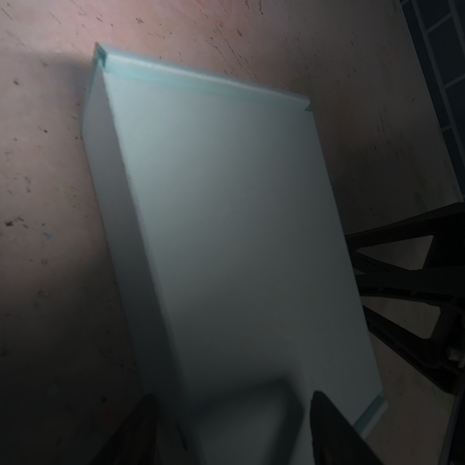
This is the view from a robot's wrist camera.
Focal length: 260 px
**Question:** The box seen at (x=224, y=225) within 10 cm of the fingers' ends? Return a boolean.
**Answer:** True

